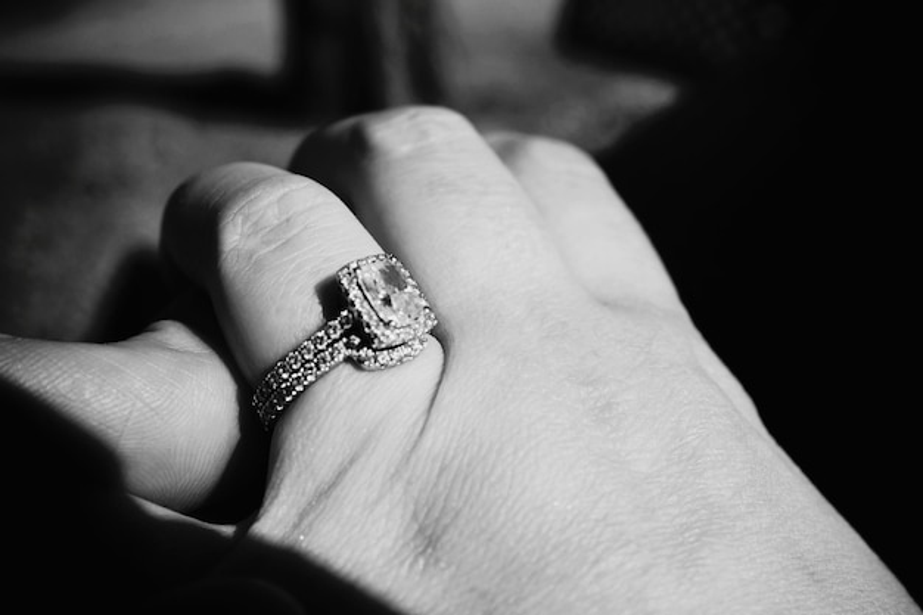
What is the distance between the camera and the center diamond stone located at (391, 294)?
=> 9.8 cm.
the point at (329, 404) further than 4.8 cm from cam
Write 1 for yes and 0 for no.
=> 1
Identify the one closer to the camera: the diamond ring located at (354, 332) or the point at (751, 357).
=> The diamond ring located at (354, 332).
please estimate depth for the point at (493, 257)
=> 10.4 cm.
For the log: distance between the diamond ring located at (354, 332) and the point at (493, 257)?
=> 1.6 cm.
